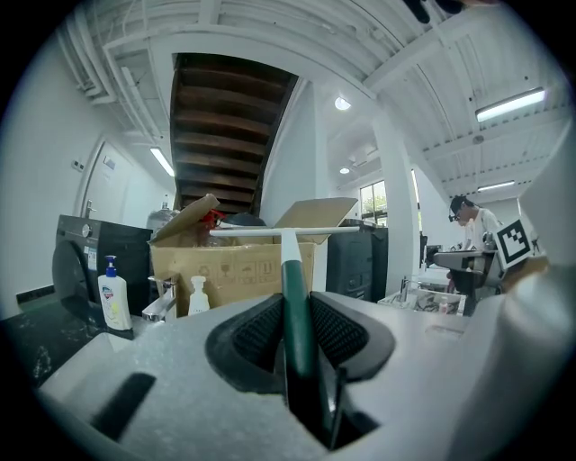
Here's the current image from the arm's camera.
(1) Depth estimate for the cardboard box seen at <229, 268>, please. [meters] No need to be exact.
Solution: 0.4
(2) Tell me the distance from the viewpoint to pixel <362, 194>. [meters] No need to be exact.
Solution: 6.2
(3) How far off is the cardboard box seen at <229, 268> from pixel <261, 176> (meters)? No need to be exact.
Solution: 1.8
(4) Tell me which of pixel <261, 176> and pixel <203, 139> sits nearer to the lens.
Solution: pixel <203, 139>
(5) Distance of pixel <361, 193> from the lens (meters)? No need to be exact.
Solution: 6.3
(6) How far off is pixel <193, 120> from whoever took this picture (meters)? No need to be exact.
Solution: 1.1
